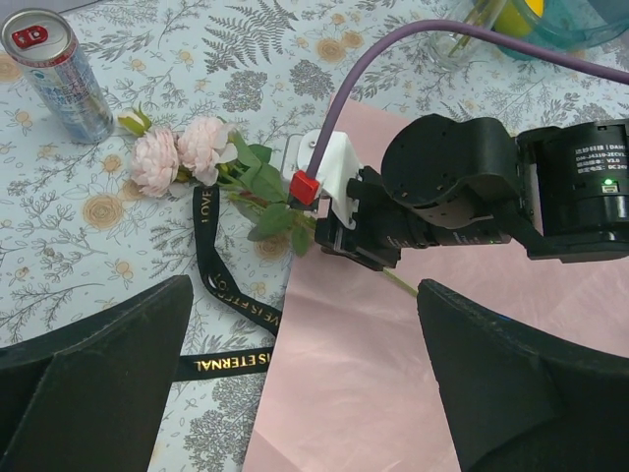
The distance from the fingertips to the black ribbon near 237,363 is 27.8 cm.
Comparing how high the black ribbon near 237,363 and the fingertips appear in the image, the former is lower.
